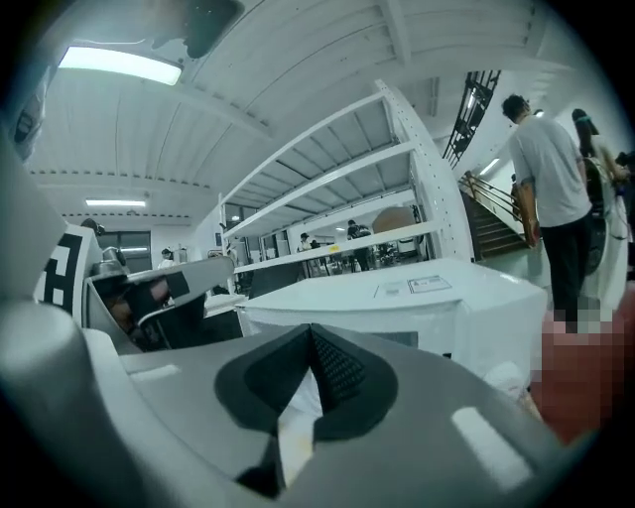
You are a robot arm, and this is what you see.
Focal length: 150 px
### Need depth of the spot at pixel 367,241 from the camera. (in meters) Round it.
0.73 meters

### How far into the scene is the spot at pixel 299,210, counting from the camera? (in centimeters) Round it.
129 centimeters

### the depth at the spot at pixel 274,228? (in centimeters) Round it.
175 centimeters

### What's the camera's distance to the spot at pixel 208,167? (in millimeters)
2048 millimeters

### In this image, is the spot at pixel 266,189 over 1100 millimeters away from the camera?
yep

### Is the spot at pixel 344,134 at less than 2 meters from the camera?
yep

